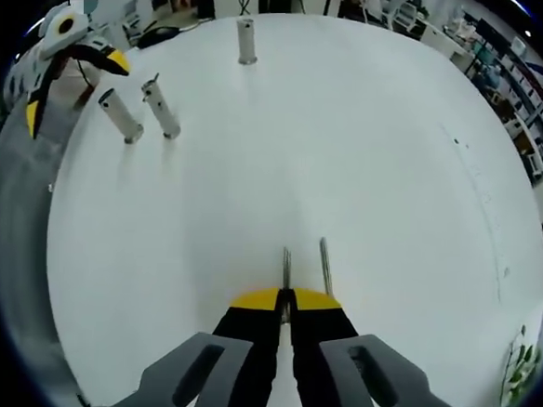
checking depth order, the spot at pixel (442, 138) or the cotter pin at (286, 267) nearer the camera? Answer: The cotter pin at (286, 267)
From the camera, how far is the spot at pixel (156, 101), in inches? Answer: 4.9 in
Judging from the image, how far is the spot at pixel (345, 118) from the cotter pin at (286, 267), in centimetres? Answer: 16.6 cm
